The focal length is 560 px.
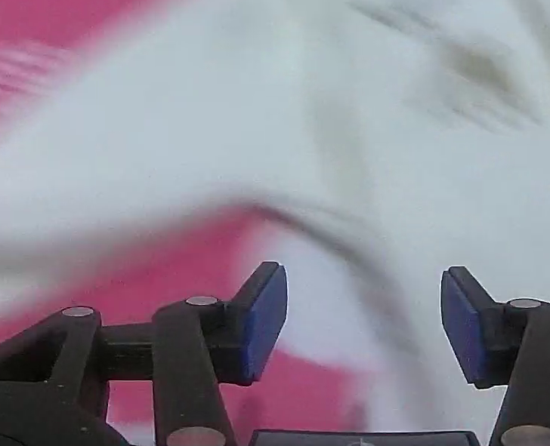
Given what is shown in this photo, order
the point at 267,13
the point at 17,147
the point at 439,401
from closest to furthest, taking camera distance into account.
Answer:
the point at 439,401 → the point at 17,147 → the point at 267,13

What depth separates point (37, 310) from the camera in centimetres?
27.7

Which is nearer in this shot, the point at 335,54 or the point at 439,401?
the point at 439,401

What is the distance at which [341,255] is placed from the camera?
31.8 centimetres

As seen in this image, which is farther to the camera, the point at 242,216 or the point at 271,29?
the point at 271,29

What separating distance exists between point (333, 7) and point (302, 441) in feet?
1.243

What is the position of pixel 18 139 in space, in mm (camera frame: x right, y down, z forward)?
(-162, -46, 326)

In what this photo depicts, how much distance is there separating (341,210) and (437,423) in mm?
129

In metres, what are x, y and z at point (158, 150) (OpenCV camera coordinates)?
(-0.069, -0.041, 0.326)

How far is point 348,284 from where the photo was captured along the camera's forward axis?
0.314 m

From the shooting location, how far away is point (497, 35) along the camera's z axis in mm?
394

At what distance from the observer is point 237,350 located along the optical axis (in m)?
0.104

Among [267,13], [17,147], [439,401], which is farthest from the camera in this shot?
[267,13]

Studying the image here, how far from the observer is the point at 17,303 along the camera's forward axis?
0.277m

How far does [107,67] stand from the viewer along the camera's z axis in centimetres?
35.9

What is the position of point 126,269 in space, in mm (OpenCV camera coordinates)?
(-79, 26, 295)

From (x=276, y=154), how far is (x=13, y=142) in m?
0.166

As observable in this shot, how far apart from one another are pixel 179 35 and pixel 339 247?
7.31 inches

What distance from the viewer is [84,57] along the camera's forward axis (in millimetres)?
365

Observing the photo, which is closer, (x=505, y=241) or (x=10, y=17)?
(x=505, y=241)

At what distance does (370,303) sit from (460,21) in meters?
0.238

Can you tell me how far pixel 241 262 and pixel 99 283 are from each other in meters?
0.078

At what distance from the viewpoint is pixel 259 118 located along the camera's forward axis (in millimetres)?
343
